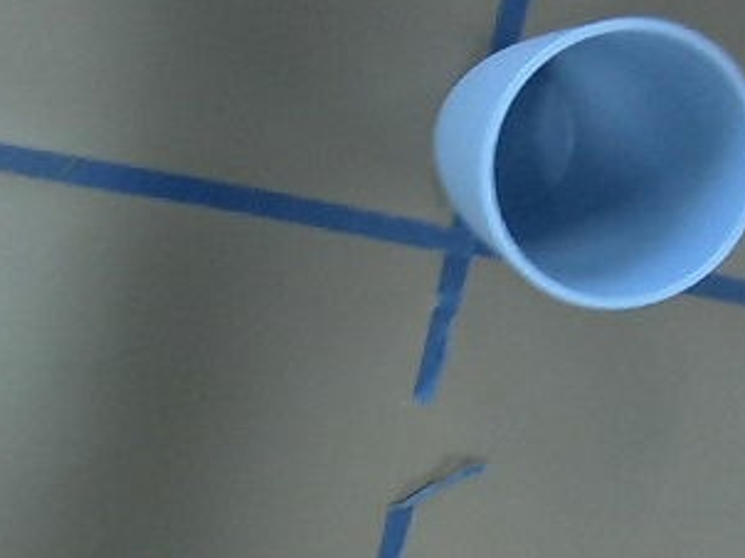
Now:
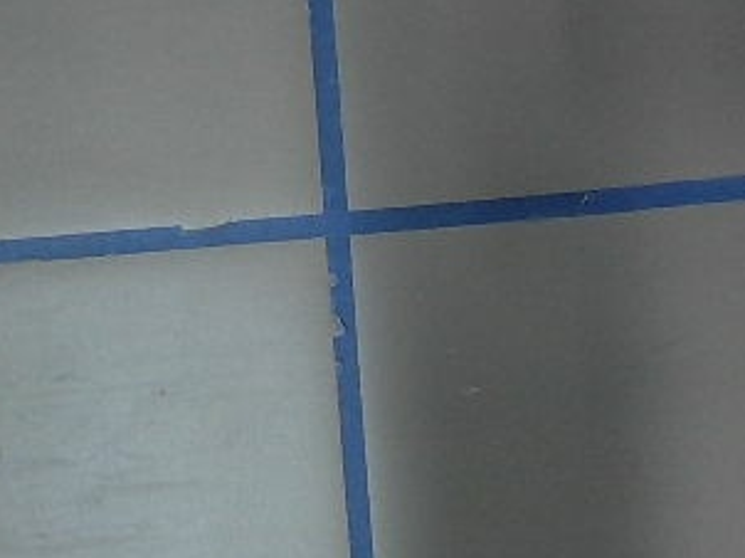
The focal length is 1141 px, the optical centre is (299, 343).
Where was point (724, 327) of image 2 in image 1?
[208, 349]
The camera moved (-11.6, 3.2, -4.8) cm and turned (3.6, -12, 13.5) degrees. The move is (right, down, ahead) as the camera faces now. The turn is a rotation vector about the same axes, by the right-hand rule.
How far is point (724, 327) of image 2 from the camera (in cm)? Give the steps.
Same point in image 1: (208, 349)
Lens distortion: small
With the camera's turn undone = (208, 349) rotated by (-3.6, 12, -13.5) degrees = (458, 414)
Parallax in x = 458 - 724 = -266 px
Pixels from centre = 458 - 299 = 159 px
Depth = (focal length * move right - pixels from centre * move ahead) / parallax = (1141 * (-11.6) - 159 * (-4.8)) / (-266) = (-13235.6 - (-763.2)) / (-266) = -12472.4 / (-266) = 46.9 cm
